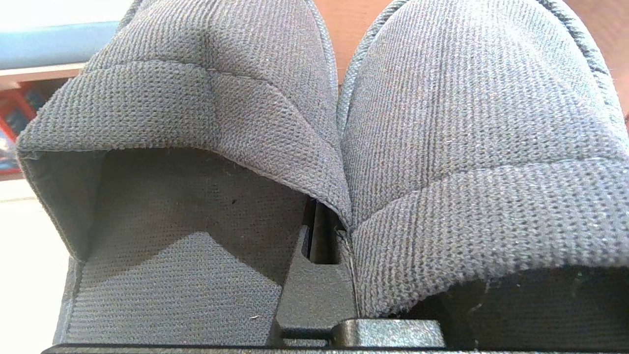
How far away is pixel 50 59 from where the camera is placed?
66.9 cm

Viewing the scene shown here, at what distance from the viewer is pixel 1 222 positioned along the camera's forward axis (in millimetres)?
914

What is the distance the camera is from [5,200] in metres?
0.894

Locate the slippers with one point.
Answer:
(442, 172)

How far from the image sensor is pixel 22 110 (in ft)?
3.090

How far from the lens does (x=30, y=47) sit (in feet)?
2.130

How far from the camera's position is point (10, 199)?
0.894 m

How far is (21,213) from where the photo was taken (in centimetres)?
93.7
